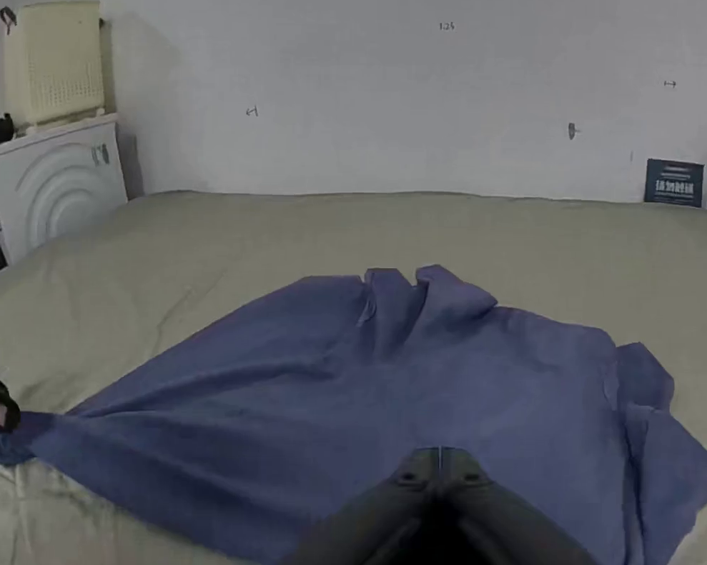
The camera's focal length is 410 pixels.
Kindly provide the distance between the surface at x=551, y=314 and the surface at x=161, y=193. About 55.0 inches
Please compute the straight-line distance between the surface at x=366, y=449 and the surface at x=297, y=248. About 19.6 inches
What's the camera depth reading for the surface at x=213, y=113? About 51.5 inches
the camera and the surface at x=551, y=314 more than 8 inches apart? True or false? True
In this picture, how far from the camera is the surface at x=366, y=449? About 12.0 inches
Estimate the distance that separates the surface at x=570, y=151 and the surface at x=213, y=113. About 45.6 inches
